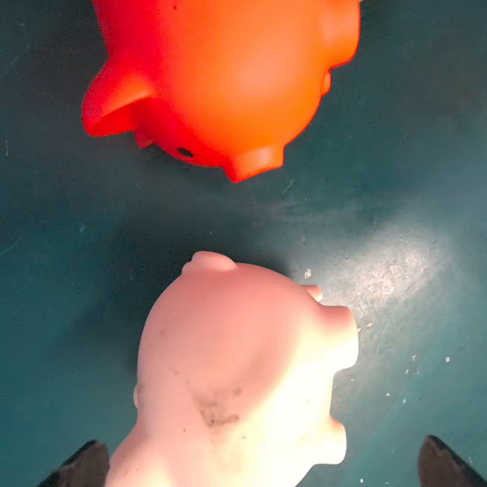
1. Should the gripper move right or left so that it ends up closer to the red piggy bank?
Options: left | right
left
2. Toward the pink pig, does the red piggy bank need to move up or down in the image?
Options: up | down
down
